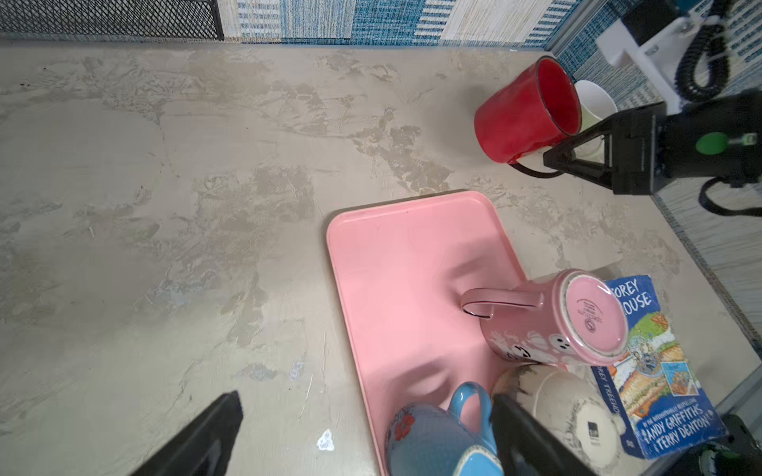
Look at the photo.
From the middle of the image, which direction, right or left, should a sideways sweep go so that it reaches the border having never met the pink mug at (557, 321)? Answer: left
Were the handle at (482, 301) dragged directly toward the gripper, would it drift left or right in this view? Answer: left
